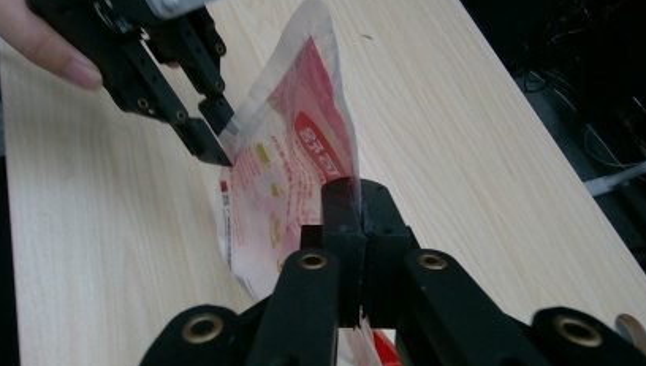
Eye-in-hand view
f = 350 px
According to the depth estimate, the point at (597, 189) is 1.34 m from the camera.
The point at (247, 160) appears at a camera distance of 0.20 m.
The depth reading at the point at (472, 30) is 0.52 m.
